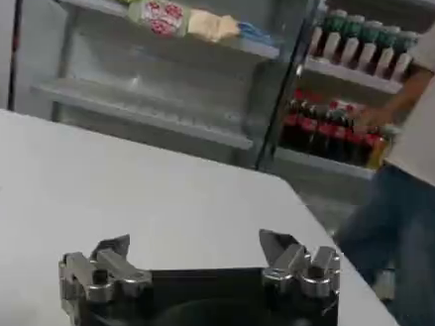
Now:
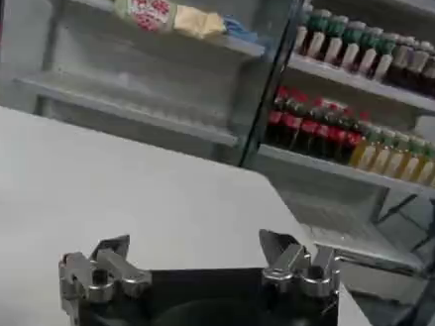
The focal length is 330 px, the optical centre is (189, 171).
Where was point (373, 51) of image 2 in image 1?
[390, 50]
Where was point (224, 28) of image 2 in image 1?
[238, 30]
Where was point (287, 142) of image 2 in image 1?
[303, 144]
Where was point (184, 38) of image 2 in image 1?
[198, 42]
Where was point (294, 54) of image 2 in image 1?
[309, 55]
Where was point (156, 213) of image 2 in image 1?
[177, 219]
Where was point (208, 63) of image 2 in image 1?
[222, 67]
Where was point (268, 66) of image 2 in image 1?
[283, 68]
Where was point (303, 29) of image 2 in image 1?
[318, 29]
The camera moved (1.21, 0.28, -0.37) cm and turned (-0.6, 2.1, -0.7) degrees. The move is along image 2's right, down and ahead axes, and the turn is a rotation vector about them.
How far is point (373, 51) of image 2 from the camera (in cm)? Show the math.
Same point in image 1: (390, 50)
Lens distortion: small
Corrected for the turn = (390, 50) rotated by (0.6, -2.1, 0.7) degrees = (376, 51)
Disparity in x = 376 − 373 = 3 px, too small to triangulate
Estimated depth ≈ 128.0 cm
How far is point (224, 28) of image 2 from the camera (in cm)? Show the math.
Same point in image 1: (238, 30)
Lens distortion: small
Corrected for the turn = (238, 30) rotated by (0.6, -2.1, 0.7) degrees = (228, 27)
Disparity in x = 228 − 224 = 4 px, too small to triangulate
Estimated depth ≈ 119.2 cm
